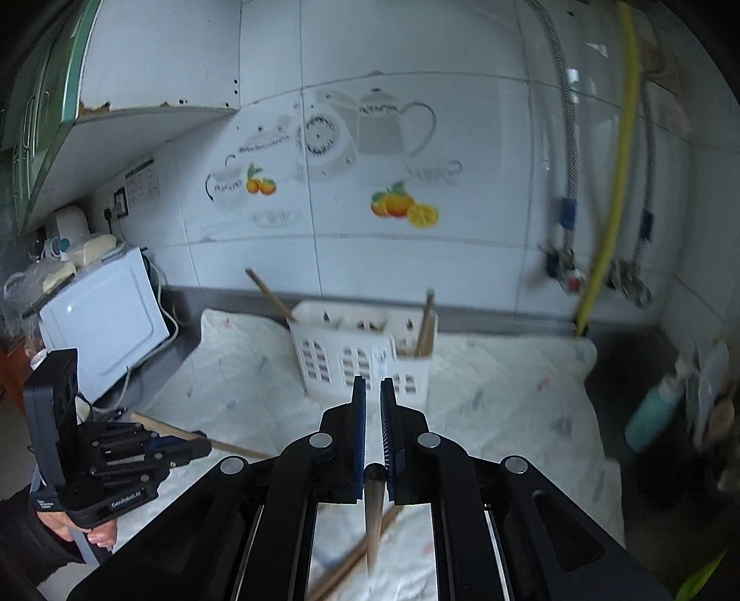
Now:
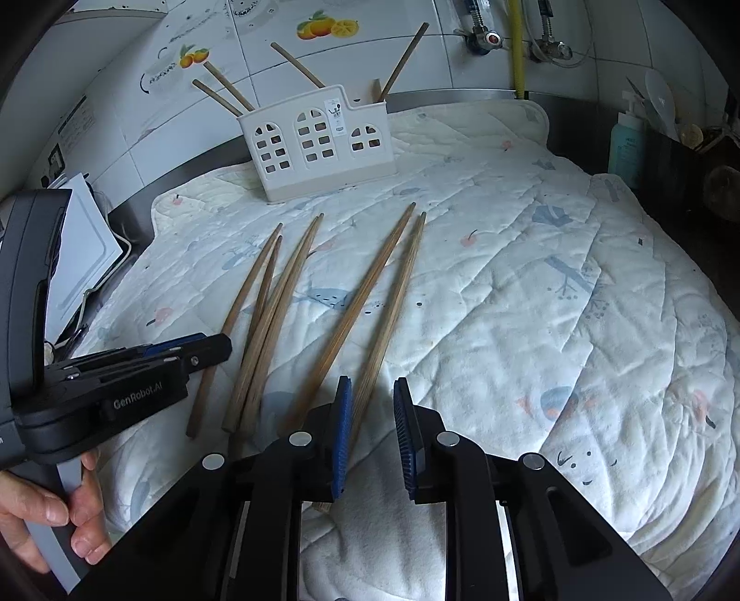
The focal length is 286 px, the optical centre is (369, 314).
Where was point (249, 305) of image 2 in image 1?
hidden
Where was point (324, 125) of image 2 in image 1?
[367, 366]
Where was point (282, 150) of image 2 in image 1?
[325, 368]
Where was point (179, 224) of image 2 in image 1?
[224, 347]
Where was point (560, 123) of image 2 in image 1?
[607, 357]
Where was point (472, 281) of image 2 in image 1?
[410, 584]
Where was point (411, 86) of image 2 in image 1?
[471, 302]
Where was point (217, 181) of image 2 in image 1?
[265, 328]
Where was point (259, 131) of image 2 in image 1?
[307, 343]
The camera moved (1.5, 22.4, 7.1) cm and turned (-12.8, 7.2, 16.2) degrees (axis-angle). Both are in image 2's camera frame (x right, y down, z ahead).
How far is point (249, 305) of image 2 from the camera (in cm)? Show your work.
Match in image 1: hidden, so can't triangulate
Estimated depth: about 20.9 cm
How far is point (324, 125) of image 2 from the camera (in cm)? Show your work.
Match in image 1: (367, 366)
Lens distortion: too large to triangulate
Estimated depth: about 29.5 cm
